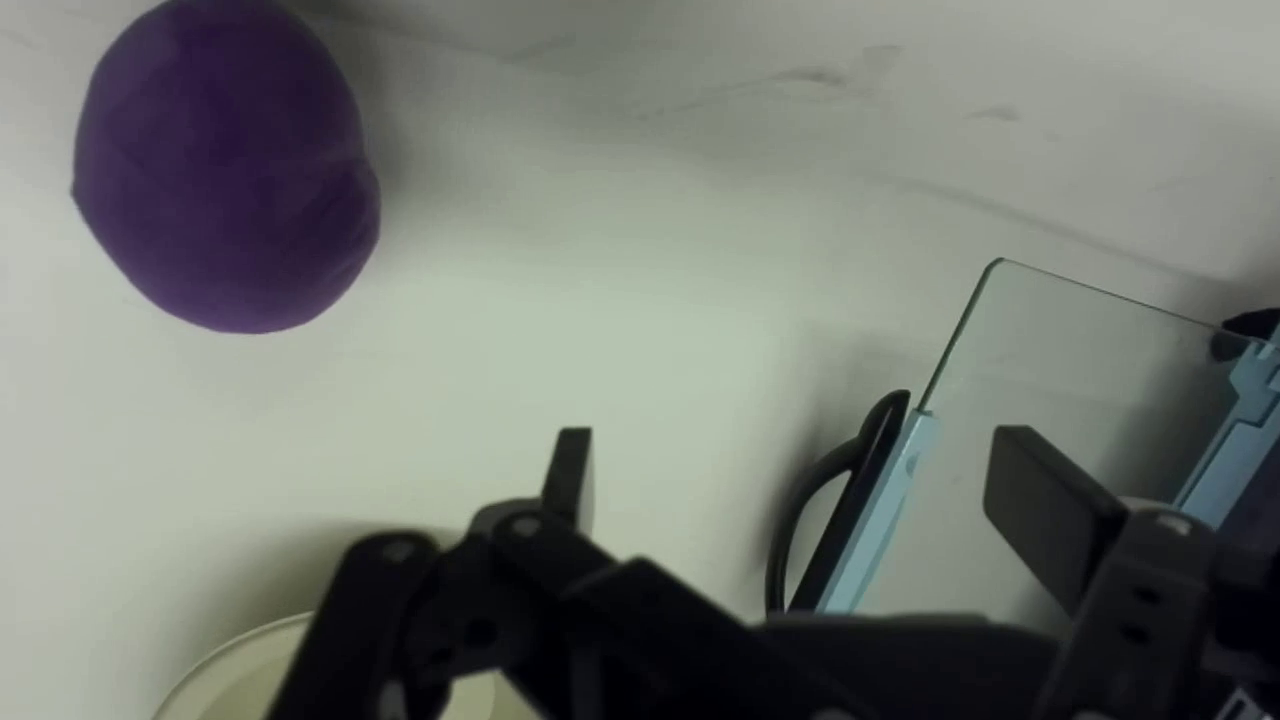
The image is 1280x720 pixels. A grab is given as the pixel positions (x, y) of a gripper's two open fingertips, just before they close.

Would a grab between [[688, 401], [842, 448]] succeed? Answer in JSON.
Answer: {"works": false, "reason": "finger_hits_object"}

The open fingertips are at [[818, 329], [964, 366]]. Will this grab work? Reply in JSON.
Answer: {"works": false, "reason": "off_balance"}

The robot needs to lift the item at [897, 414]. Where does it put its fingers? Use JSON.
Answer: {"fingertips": [[766, 470], [911, 502]]}

